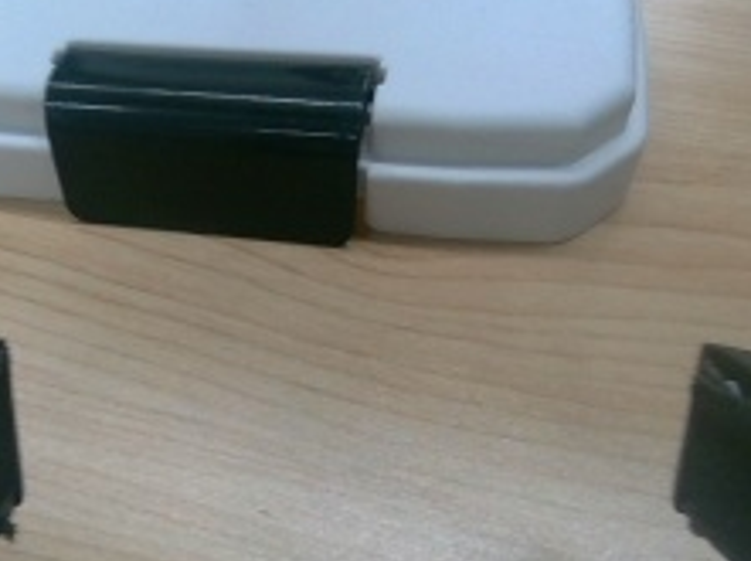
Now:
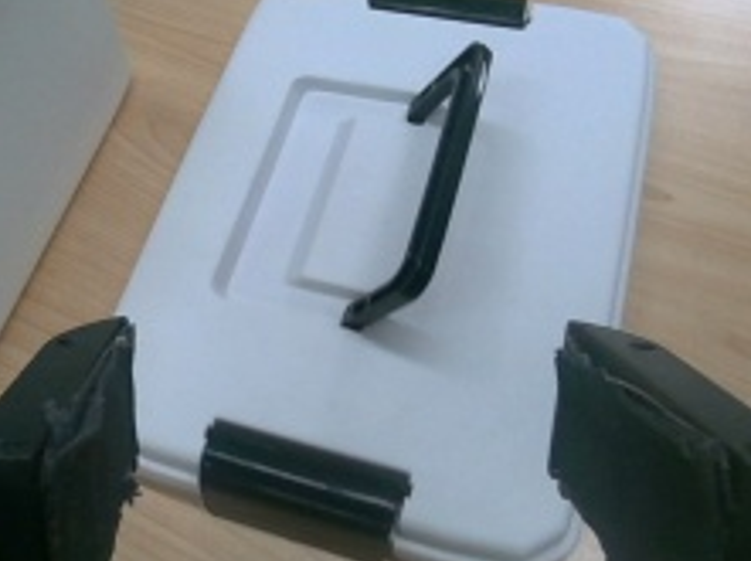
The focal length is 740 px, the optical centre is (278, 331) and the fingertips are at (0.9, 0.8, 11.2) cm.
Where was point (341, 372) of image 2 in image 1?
out of view
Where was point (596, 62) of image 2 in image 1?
out of view
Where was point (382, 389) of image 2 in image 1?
out of view
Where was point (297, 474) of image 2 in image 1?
[203, 89]
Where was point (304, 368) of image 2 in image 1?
out of view
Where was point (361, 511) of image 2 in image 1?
[311, 121]
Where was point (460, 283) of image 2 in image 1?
out of view
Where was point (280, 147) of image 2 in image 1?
out of view
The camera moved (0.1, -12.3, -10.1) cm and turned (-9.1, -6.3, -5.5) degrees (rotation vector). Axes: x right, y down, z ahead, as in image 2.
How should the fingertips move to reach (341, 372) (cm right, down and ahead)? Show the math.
Same point in image 1: out of view, so can't triangulate
Estimated depth ≈ 25.8 cm
Right of the camera = (x − centre x) × depth / focal length = (341 − 278) × 25.8 / 740 = 2.2 cm
Down from the camera = (y − centre y) × depth / focal length = (372 − 331) × 25.8 / 740 = 1.4 cm
From the fingertips = (right, down, depth) − fingertips = (2.2, 1.4, 25.8) − (0.9, 0.8, 11.2) = (1.3, 0.6, 14.6) cm
Would closing now pinch that exact spot? no
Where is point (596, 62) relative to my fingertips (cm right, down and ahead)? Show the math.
Same point in image 1: out of view, so can't triangulate
Estimated depth ≈ 29.8 cm
Right of the camera = (x − centre x) × depth / focal length = (596 − 278) × 29.8 / 740 = 12.8 cm
Down from the camera = (y − centre y) × depth / focal length = (62 − 331) × 29.8 / 740 = -10.8 cm
From the fingertips = (right, down, depth) − fingertips = (12.8, -10.8, 29.8) − (0.9, 0.8, 11.2) = (11.9, -11.6, 18.6) cm
Would closing now pinch that exact spot? no
